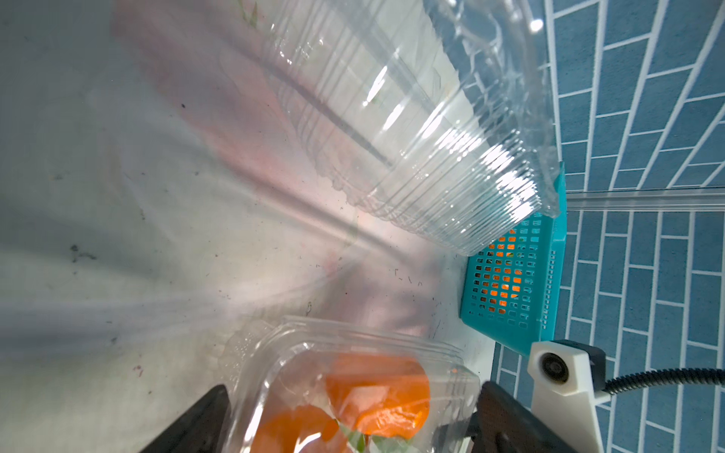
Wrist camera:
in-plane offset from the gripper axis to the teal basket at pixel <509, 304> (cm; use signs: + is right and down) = 20.9, 13.7
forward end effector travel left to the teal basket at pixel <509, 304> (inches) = 8.1
